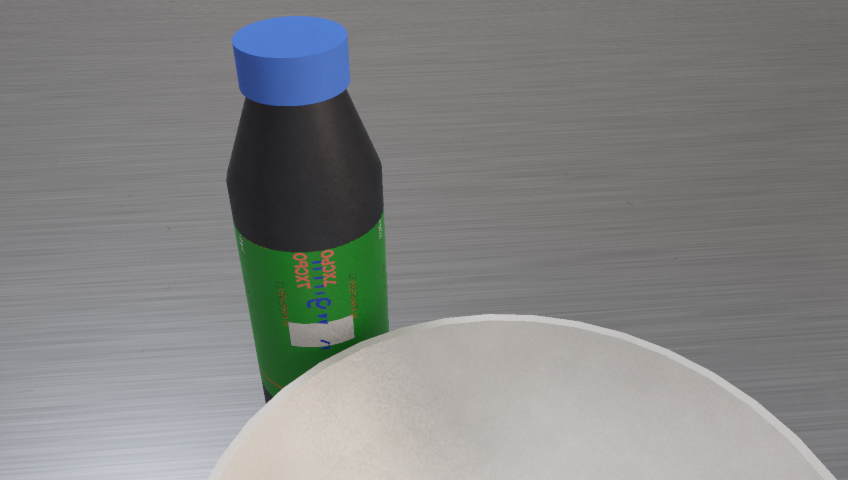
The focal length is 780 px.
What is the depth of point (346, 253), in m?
0.22
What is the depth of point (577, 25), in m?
0.58
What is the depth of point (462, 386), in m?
0.25
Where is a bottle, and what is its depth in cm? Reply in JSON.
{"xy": [305, 199], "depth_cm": 20.9}
